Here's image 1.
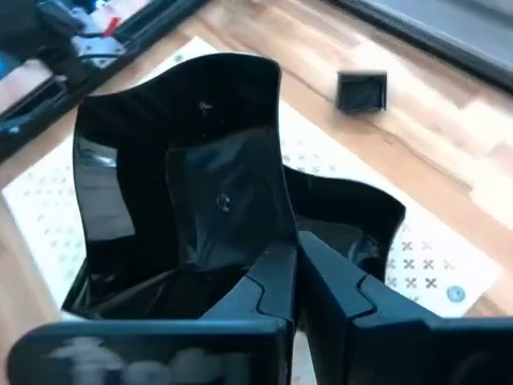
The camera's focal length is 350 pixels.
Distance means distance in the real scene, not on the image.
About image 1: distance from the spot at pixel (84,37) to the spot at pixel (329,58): 389mm
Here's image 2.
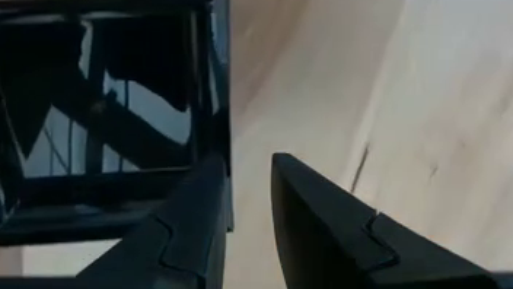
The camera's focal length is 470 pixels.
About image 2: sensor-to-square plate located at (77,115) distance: 106mm
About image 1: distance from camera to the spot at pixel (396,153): 407mm
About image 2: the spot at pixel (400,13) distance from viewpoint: 112mm
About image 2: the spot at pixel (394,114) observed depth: 126mm
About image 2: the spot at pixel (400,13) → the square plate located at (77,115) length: 78mm
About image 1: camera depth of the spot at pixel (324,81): 478mm
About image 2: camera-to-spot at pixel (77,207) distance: 118mm
